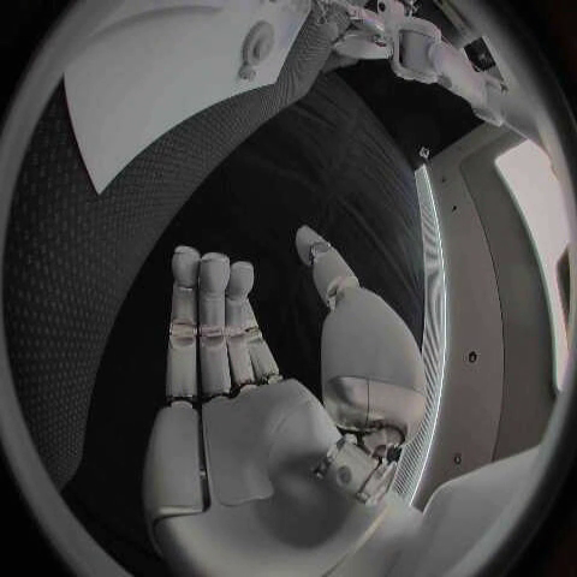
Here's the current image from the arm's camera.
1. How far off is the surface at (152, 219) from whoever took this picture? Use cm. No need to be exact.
About 19 centimetres
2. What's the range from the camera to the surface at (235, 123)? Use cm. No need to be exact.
About 25 centimetres
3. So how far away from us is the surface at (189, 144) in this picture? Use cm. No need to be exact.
About 18 centimetres
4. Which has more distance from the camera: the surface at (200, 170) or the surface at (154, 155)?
The surface at (200, 170)
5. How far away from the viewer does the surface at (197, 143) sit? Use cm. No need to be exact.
About 19 centimetres
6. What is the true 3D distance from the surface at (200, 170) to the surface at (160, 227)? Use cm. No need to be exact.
About 11 centimetres
